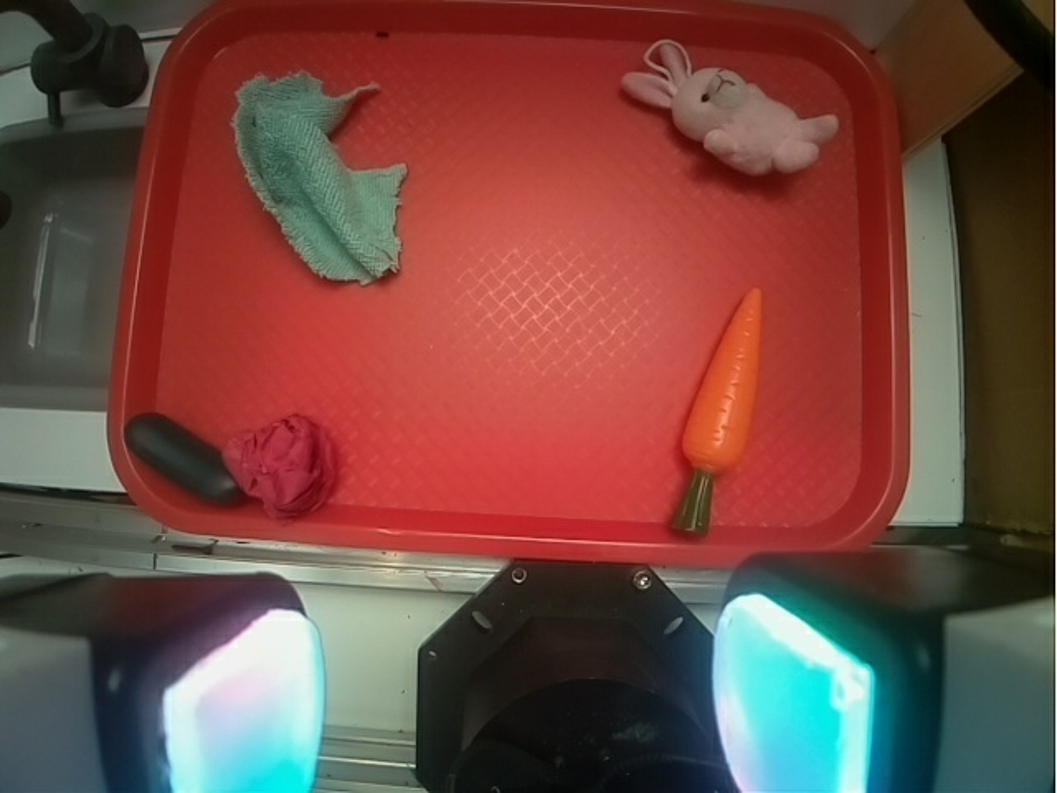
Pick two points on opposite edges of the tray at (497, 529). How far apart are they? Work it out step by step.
Physical size ≈ 42.0 cm
Edges: (124, 283), (905, 283)
Apparent size = 905 − 124 = 781 px
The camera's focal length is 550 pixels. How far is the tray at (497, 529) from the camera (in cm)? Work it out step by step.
Distance from the camera = focal length × physical size / apparent size = 550 × 42.0 / 781 = 29.6 cm
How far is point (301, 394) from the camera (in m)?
0.292
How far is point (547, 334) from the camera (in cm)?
29.1
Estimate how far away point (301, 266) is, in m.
0.297
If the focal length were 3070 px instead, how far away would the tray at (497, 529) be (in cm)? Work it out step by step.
Distance from the camera = focal length × physical size / apparent size = 3070 × 42.0 / 781 = 165.1 cm
